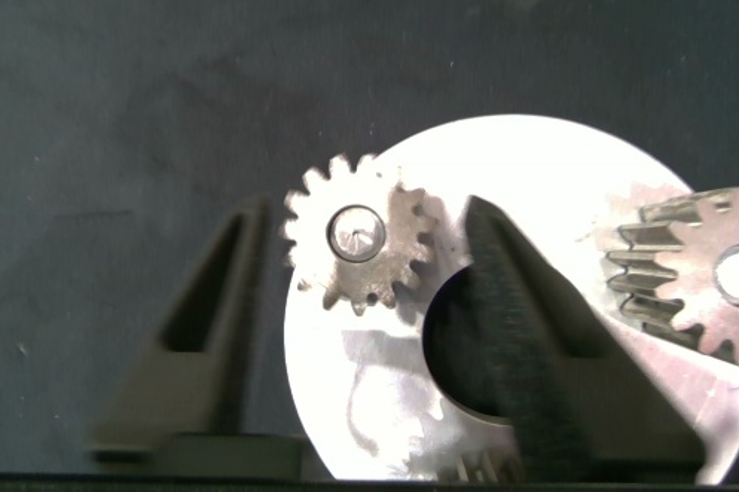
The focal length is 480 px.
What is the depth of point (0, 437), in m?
0.17
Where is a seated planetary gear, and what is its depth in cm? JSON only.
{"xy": [359, 235], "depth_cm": 11.8}
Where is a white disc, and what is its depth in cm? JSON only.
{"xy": [533, 180], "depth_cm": 14.3}
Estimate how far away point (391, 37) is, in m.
0.16
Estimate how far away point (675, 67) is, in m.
0.14
